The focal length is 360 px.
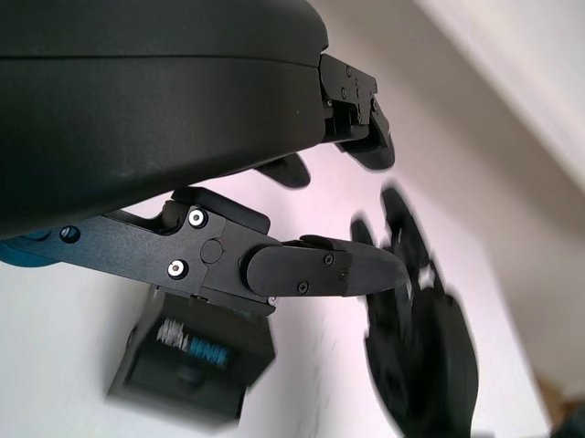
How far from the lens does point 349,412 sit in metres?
0.346

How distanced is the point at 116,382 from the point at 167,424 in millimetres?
49

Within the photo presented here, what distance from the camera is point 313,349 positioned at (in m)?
0.355

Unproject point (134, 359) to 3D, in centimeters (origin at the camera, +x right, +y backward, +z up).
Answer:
(-9.8, -22.2, -9.0)

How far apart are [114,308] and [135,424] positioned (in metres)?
0.081

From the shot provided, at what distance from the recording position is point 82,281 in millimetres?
261

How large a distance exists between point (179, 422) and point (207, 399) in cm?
3.5

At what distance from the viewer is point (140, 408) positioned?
0.799 ft

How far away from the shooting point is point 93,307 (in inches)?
10.10

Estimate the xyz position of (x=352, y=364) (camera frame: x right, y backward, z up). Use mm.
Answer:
(64, -376, -157)

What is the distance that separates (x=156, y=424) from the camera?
0.806 feet

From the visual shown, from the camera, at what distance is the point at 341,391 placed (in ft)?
1.154

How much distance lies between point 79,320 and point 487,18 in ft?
1.767

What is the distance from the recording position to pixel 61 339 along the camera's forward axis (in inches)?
9.30

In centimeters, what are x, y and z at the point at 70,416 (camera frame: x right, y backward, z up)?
(-13.8, -22.1, -12.6)

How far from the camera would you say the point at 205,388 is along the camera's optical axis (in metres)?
0.241
